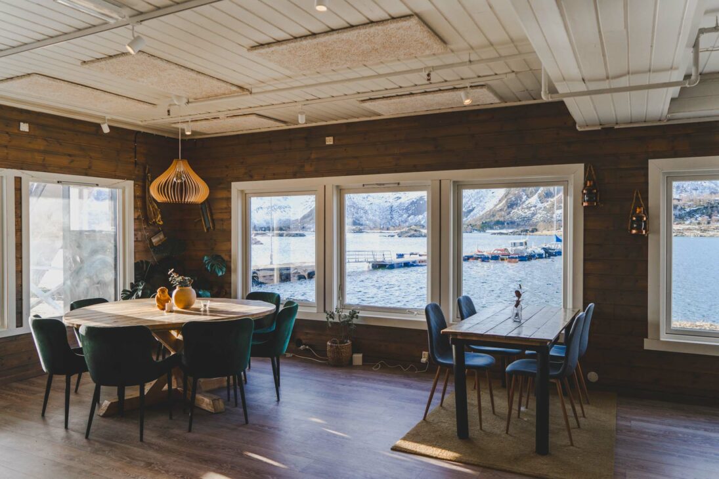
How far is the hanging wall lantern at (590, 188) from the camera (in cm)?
493.8
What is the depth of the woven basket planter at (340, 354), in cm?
596.9
